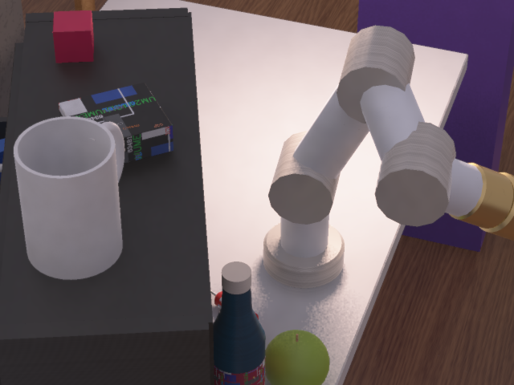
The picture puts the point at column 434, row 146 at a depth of 1.46 m.
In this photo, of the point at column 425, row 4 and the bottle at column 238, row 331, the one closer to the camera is the bottle at column 238, row 331.
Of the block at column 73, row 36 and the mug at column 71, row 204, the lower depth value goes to the mug.
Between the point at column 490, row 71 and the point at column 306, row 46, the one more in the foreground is the point at column 306, row 46.
